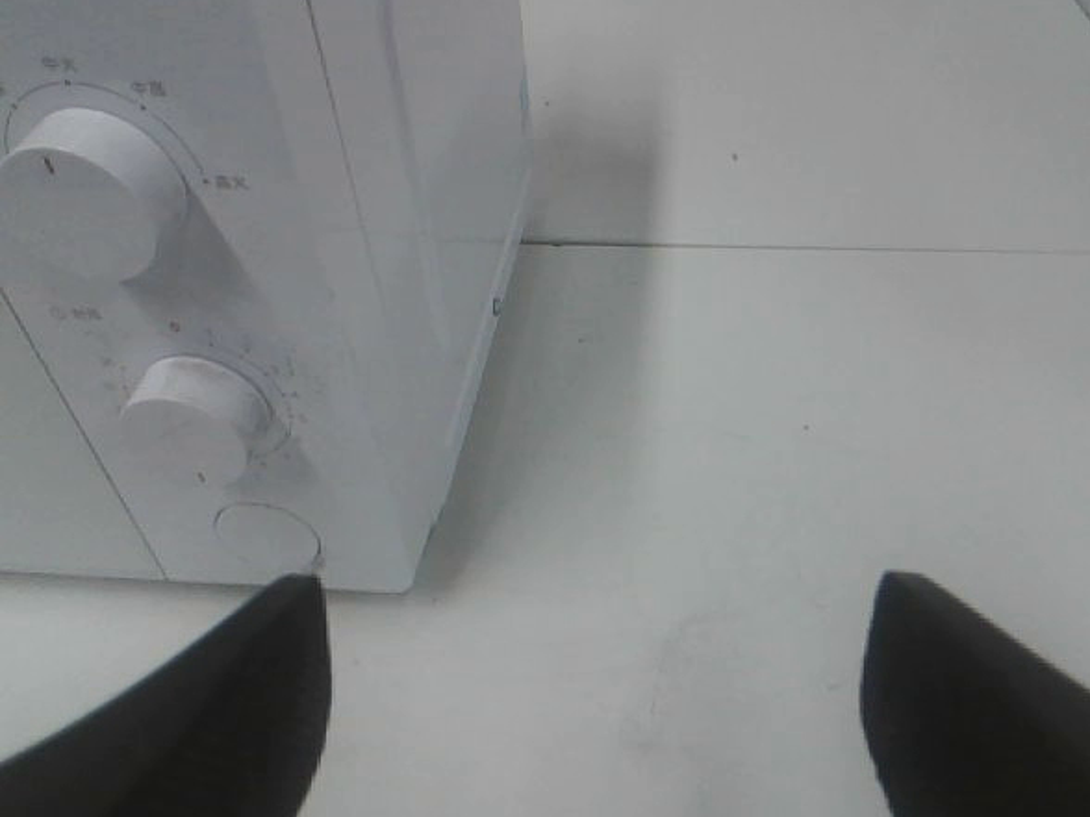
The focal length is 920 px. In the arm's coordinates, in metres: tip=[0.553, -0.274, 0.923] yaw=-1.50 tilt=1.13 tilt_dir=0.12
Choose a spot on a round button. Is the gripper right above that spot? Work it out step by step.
Round button: pixel (266, 536)
Going straight down, the gripper lands: below the picture
Offset right in the picture ≈ -0.122 m
Offset up in the picture ≈ 0.126 m
Picture right, in the arm's axes = (cos(yaw), sin(yaw)) = (cos(-1.50), sin(-1.50)) = (0.071, -0.997)
Picture up, in the arm's axes = (-sin(yaw), cos(yaw)) = (0.997, 0.071)
Move = offset right · picture right + offset up · picture up = -0.122 · (0.071, -0.997) + 0.126 · (0.997, 0.071) = (0.117, 0.131) m
New position = tip + move = (0.553, -0.274) + (0.117, 0.131) = (0.670, -0.143) m
Length of the move = √(0.117² + 0.131²) = 0.176 m
Lined up (within 0.02 m)? 0.176 ≥ 0.02, so no
